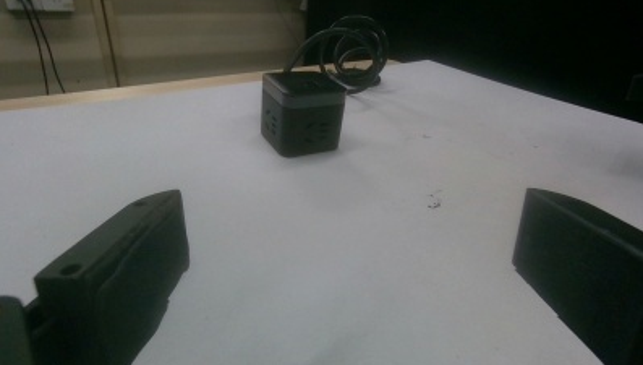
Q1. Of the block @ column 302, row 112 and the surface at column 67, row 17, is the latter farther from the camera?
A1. yes

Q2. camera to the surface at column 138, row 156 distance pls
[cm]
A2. 27.6 centimeters

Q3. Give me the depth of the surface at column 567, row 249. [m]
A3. 0.079 meters

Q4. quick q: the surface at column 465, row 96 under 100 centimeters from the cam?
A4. yes

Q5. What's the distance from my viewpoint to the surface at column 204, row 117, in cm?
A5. 35.1 centimeters

